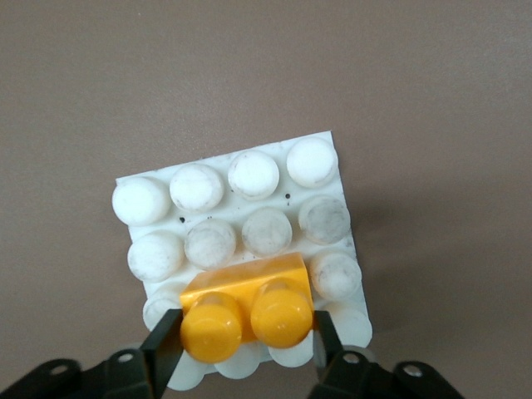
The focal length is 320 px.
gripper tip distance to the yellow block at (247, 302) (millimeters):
19
